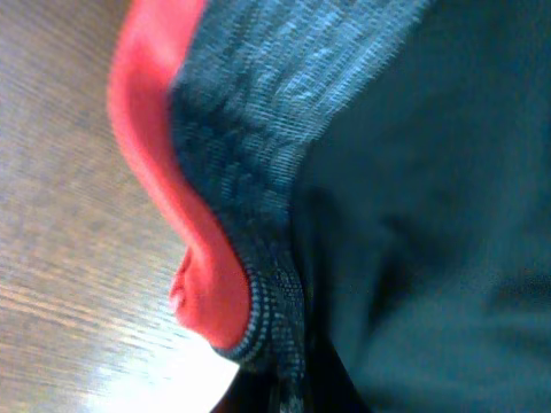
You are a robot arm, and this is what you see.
Q1. Checking: how far is point x=4, y=23 from my camera right now in cm? No need to be exact.
A1. The depth is 9 centimeters.

Q2. Which is nearest the camera out of point x=64, y=104 and point x=436, y=241?
A2. Point x=64, y=104 is closer to the camera.

Q3. Give me the depth of point x=548, y=52. Measure in cm. No need to be exact.
A3. The depth is 11 centimeters.

Q4. How far is point x=514, y=23 from me, looking through this camera in cm? No need to be exact.
A4. About 10 centimeters from the camera.

